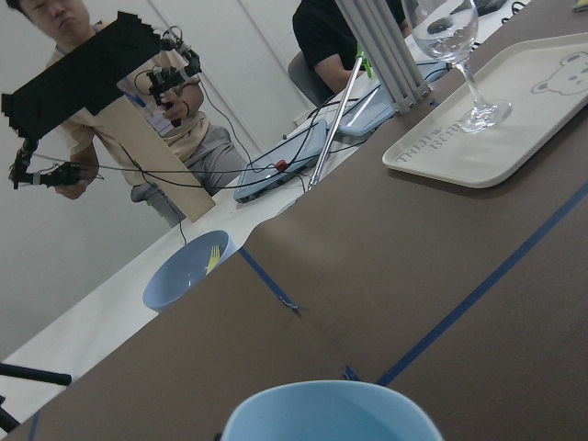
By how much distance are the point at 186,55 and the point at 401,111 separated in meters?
0.79

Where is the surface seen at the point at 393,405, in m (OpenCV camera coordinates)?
(0.048, 0.089, 0.207)

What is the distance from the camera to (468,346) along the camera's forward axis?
1.100 ft

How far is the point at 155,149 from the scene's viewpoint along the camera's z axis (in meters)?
1.19

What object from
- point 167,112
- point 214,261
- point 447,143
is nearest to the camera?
point 447,143

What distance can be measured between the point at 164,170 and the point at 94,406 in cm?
75.2

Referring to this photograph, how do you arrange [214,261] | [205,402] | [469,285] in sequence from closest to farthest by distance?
[469,285] → [205,402] → [214,261]

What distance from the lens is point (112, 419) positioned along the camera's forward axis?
0.53 metres

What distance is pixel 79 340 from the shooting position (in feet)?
3.49

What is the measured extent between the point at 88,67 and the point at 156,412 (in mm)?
916

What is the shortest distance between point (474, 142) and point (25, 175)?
1187mm

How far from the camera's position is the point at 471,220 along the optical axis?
1.455 ft

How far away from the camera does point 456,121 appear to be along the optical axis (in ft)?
2.02

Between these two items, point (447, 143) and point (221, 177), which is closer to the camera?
point (447, 143)

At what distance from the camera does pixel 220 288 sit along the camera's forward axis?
2.081ft

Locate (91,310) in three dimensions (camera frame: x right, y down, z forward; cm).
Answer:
(-56.3, 24.2, 118.5)

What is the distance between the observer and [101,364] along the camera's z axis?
0.67 meters

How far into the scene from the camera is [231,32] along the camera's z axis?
247.0 cm

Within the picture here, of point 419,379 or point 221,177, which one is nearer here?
point 419,379

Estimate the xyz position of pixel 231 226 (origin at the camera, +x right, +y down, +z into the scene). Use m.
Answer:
(-0.159, 0.009, 1.086)

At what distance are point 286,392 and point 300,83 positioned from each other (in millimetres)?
1658

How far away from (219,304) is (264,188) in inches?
21.77

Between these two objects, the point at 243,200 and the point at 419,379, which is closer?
the point at 419,379
